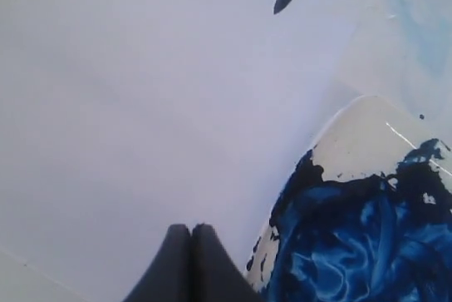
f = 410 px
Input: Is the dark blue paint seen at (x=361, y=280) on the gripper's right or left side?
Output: right
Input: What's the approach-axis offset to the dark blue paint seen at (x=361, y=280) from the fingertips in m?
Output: 0.114
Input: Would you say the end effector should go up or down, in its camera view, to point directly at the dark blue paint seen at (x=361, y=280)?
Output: down
